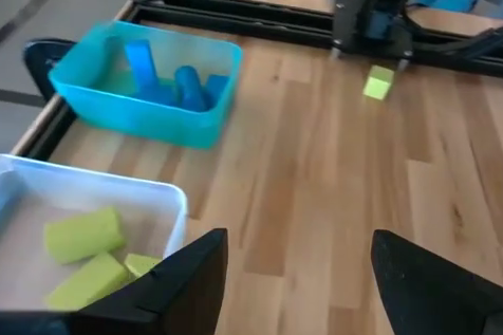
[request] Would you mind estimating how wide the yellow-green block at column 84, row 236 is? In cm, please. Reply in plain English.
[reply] Just about 3.7 cm.
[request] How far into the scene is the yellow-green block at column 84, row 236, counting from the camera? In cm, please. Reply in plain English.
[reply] Looks like 29.9 cm.
